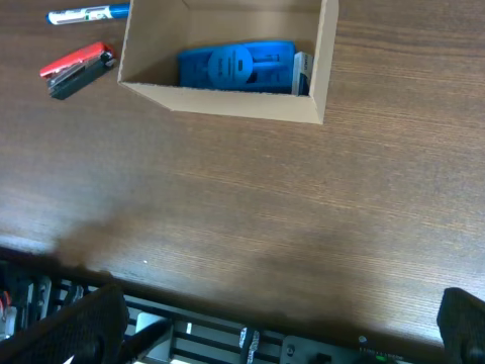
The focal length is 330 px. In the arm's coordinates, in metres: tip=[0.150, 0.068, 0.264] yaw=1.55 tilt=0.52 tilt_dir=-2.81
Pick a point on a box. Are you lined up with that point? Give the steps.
Box: at (216, 101)
Spot straight below the gripper: (332, 225)
Error right in the picture ≈ -0.117 m
Error up in the picture ≈ 0.130 m
Picture right, in the arm's axes = (cos(yaw), sin(yaw)) = (cos(1.55), sin(1.55)) = (0.021, 1.000)
Picture up, in the arm's axes = (-sin(yaw), cos(yaw)) = (-1.000, 0.021)
Move = error right × picture right + error up × picture up = -0.117 × (0.021, 1.000) + 0.130 × (-1.000, 0.021) = (-0.132, -0.114) m
New position = tip + move = (0.150, 0.068) + (-0.132, -0.114) = (0.018, -0.046) m
Length of the move = √((-0.132)² + (-0.114)²) = 0.174 m
Lined up (within 0.02 m)? 0.174 ≥ 0.02, so no
